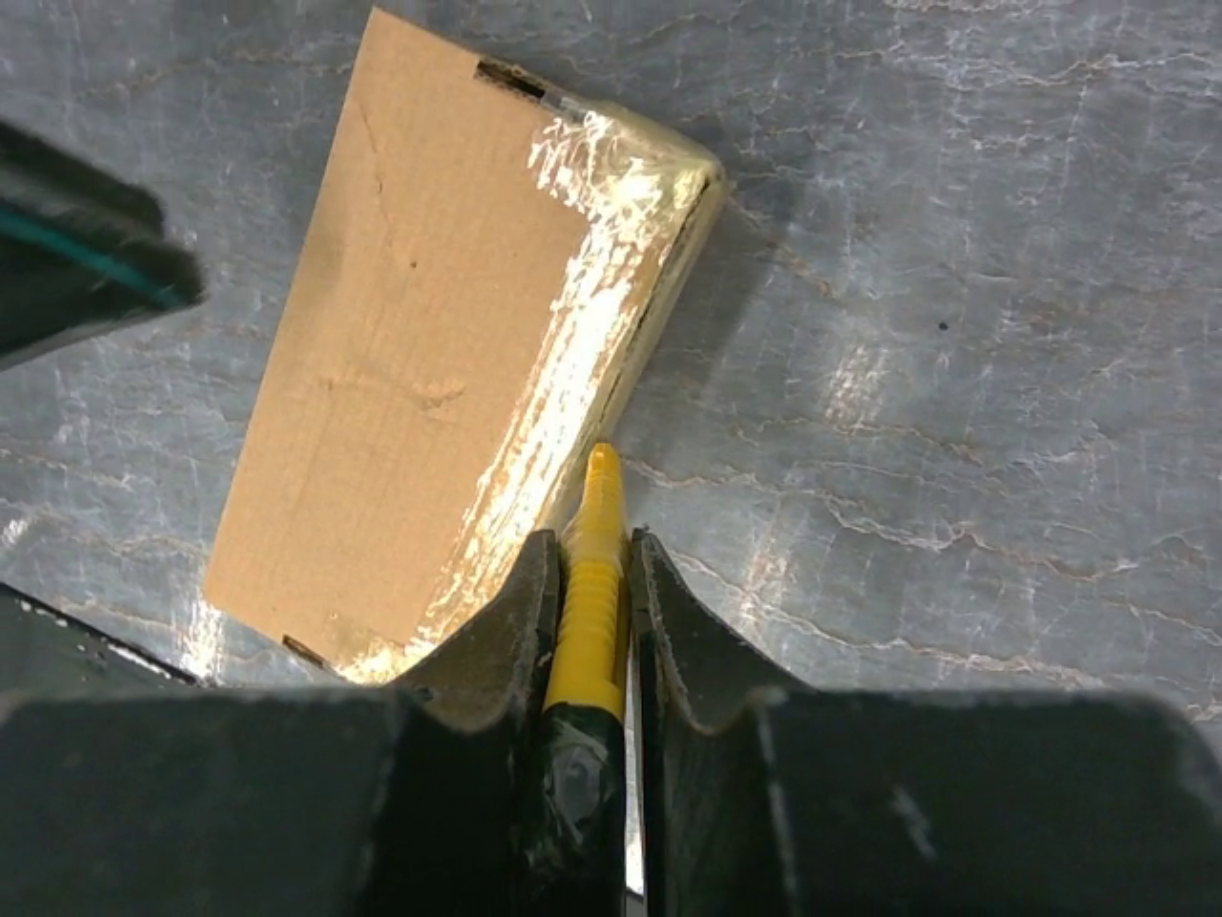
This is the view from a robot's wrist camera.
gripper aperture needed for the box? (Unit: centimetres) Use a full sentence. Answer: Width-wise, the box comes in at 9.2 centimetres.
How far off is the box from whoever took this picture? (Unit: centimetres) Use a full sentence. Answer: Looking through the camera, the box is about 18.3 centimetres away.
